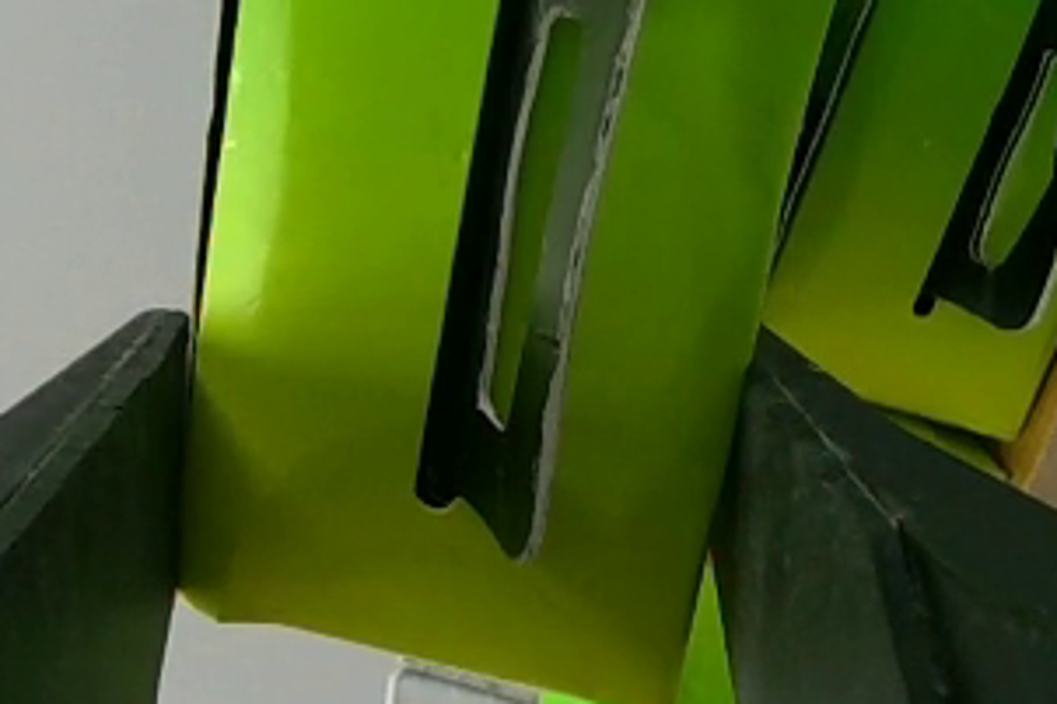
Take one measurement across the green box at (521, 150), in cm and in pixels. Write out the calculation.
Real size ≈ 4.9 cm
Endpoints: (220, 86), (778, 206)
Size in the image = √((778 - 220)² + (206 - 86)²) = 571 px
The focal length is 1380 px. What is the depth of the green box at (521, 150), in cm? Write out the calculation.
Distance = focal length · real size / size in the image = 1380 · 4.9 / 571 = 11.8 cm
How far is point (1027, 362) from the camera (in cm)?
23.6
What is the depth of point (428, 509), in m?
0.124
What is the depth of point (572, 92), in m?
0.116
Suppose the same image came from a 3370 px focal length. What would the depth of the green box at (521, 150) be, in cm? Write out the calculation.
Distance = focal length · real size / size in the image = 3370 · 4.9 / 571 = 28.9 cm
